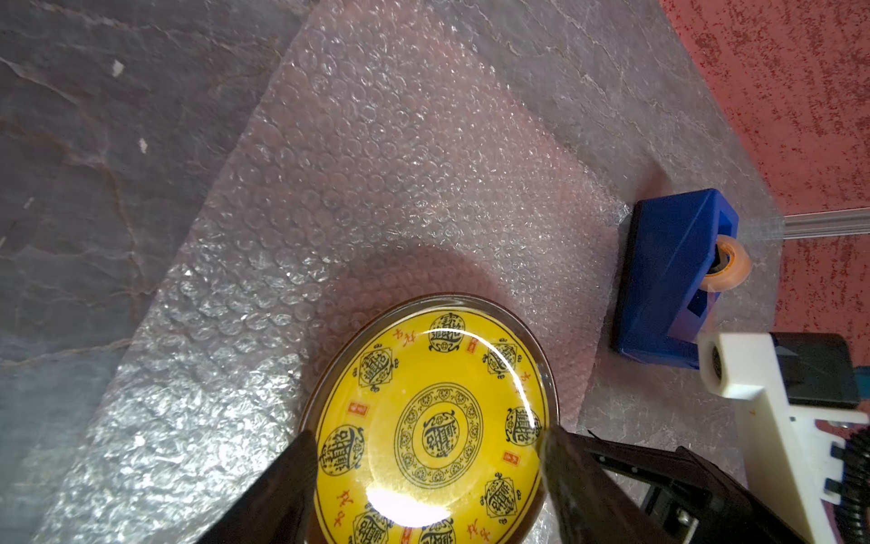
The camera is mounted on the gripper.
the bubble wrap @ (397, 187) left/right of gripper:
left
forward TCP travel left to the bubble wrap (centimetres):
12.6
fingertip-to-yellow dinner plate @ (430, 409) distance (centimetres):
8.5
